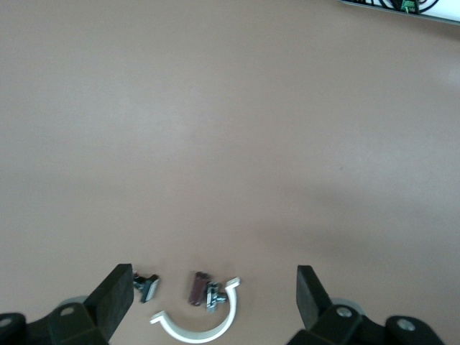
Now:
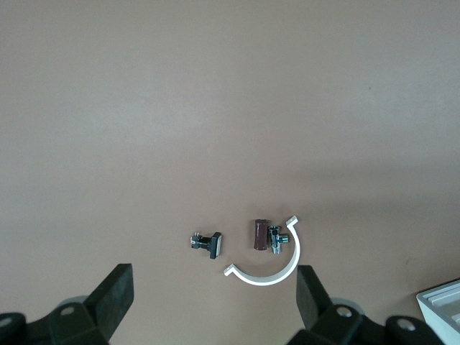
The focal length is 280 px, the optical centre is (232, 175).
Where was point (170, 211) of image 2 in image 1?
[112, 242]
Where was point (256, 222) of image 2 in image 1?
[196, 275]
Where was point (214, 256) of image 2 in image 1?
[144, 300]
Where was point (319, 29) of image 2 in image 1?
[304, 98]
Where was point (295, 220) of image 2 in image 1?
[237, 282]
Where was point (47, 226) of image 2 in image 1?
out of view
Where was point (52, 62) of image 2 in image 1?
[27, 61]
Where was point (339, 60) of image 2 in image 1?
[317, 133]
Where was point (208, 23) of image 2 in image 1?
[196, 64]
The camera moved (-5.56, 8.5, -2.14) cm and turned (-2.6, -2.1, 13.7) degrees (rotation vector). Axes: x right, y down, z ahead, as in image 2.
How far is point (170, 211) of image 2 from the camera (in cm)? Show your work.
In image 1: (112, 242)
Lens distortion: small
Corrected for the turn = (112, 242) rotated by (2.6, 2.1, -13.7) degrees = (142, 253)
Shift in y = 253 − 211 = 42 px
Pixels from centre = 253 − 175 = 78 px
Depth = (focal length × move down − pixels from centre × move ahead) / shift = (280 × 8.5 − 78 × (-2.14)) / 42 = (2380 − (-166.92)) / 42 = 2546.92 / 42 = 60.6 cm
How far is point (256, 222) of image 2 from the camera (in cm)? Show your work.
In image 1: (196, 275)
Lens distortion: small
Corrected for the turn = (196, 275) rotated by (2.6, 2.1, -13.7) degrees = (229, 265)
Shift in y = 265 − 222 = 43 px
Pixels from centre = 265 − 175 = 90 px
Depth = (focal length × move down − pixels from centre × move ahead) / shift = (280 × 8.5 − 90 × (-2.14)) / 43 = (2380 − (-192.6)) / 43 = 2572.6 / 43 = 59.8 cm
